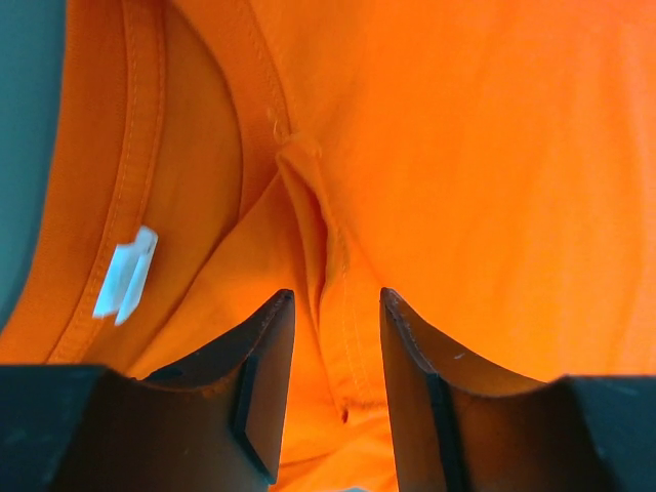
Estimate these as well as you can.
What depth does the camera see the small white label at pixel 125,272 at in centimeters? Number only.
=> 14.3
Depth comparison between the surface at 19,252 and the surface at 590,445: which is farther?
=> surface at 19,252
Tell me the distance from the viewpoint to the surface at 247,126. (in centimeters) Number only.
=> 14.0
Between the surface at 323,15 and the surface at 628,183, what's closest to the camera?
=> surface at 323,15
Give the depth of the surface at 422,28 relative to the camera. (in centimeters) Number only.
=> 14.9
Depth estimate for the surface at 52,259, please. (in centimeters) Number only.
=> 13.5
